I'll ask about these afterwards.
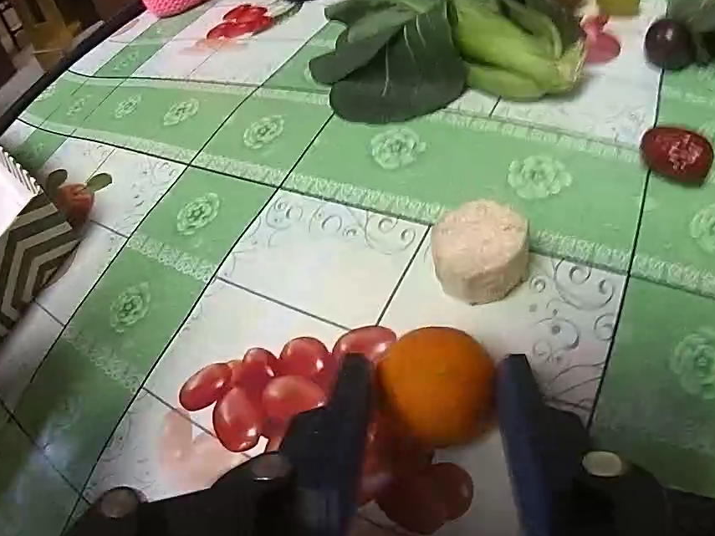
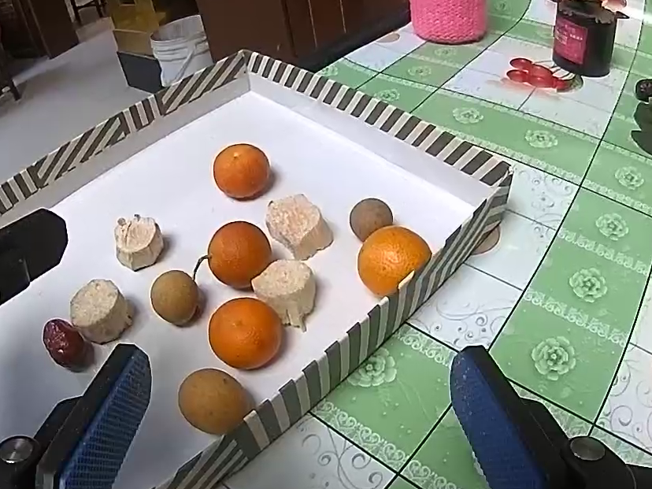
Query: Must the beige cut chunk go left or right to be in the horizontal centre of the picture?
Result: right
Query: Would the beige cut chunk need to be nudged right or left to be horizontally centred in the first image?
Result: left
